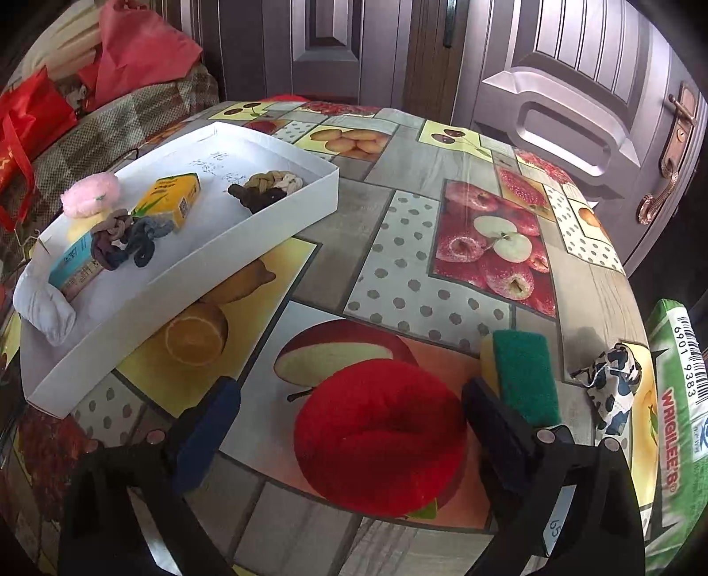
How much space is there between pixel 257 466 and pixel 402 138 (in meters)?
0.422

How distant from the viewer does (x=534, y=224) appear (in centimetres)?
25.4

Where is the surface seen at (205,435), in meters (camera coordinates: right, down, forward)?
(-0.050, 0.046, 0.076)

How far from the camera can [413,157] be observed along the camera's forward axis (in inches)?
12.42

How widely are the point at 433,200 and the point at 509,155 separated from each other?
0.847ft

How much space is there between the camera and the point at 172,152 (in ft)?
0.888

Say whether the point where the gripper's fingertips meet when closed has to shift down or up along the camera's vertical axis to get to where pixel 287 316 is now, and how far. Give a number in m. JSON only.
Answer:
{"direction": "up", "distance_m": 0.026}

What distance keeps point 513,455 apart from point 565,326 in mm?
173

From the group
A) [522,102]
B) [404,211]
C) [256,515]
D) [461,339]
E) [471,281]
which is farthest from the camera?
[522,102]

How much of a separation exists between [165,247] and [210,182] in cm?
11.4

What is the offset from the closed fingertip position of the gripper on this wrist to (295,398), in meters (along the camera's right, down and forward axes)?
(-0.031, 0.017, 0.010)

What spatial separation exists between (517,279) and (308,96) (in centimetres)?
82.9

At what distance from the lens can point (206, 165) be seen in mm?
285

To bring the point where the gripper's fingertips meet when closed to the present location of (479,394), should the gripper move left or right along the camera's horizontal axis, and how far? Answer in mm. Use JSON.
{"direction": "right", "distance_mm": 49}

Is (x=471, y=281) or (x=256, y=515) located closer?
(x=256, y=515)

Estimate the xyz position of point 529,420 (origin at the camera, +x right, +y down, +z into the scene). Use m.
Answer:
(0.091, 0.061, 0.108)

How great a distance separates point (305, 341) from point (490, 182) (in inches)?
11.98

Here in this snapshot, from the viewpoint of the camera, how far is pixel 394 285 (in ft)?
0.623

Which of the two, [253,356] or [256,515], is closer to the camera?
[256,515]

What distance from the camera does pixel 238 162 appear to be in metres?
0.285

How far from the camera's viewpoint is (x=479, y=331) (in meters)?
0.170

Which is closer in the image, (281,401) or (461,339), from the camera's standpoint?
(281,401)

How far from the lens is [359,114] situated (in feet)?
1.321

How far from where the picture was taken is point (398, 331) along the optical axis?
6.60 inches

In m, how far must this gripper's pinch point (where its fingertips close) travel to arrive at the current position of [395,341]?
0.044

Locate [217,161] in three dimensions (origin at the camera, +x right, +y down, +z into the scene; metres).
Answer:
(-0.172, -0.178, 0.290)

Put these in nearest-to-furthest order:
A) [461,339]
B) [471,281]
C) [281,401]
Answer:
1. [281,401]
2. [461,339]
3. [471,281]
